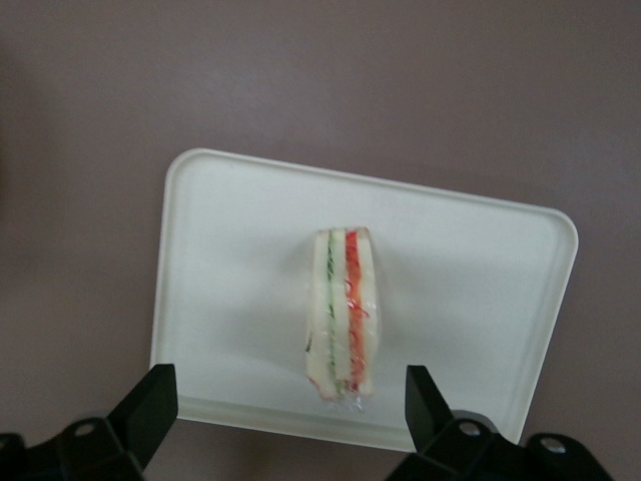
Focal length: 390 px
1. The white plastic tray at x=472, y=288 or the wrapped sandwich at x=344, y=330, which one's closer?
wrapped sandwich
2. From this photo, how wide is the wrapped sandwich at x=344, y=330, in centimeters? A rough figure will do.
6
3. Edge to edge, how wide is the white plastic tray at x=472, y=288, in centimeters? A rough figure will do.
27
